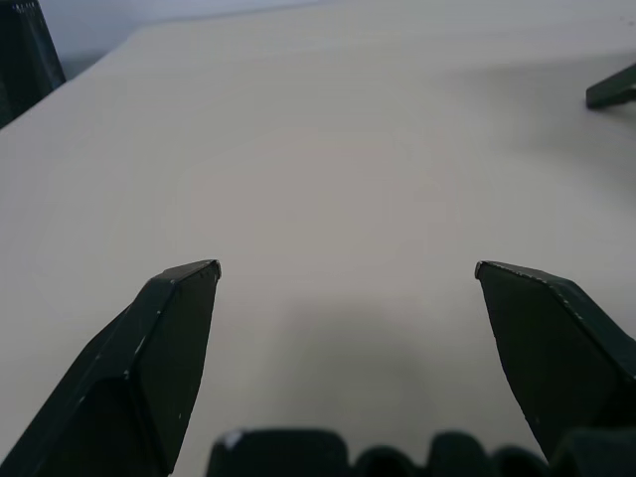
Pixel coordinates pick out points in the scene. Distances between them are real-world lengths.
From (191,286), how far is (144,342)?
19 mm

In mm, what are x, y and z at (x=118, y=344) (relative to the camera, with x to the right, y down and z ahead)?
(-32, 17, 62)

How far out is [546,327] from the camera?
7.4 cm

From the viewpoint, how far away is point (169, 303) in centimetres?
7.0

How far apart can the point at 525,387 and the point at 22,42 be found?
0.749m

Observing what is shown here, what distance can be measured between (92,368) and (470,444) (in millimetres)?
56

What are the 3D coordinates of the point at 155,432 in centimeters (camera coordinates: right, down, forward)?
(-2.7, 3.2, 6.4)

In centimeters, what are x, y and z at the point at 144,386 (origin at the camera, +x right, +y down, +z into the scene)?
(-2.7, 2.3, 6.1)

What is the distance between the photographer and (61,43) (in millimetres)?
610

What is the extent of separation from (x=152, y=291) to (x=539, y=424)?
0.256 feet

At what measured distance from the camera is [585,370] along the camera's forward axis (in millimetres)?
64

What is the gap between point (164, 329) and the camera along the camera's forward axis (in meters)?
0.068

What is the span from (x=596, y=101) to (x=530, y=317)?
0.226 metres

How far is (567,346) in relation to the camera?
0.068m

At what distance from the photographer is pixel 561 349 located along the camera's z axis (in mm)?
69

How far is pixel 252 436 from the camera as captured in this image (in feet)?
0.174

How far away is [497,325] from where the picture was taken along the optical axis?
9.2cm

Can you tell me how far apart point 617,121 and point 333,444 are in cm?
26.1
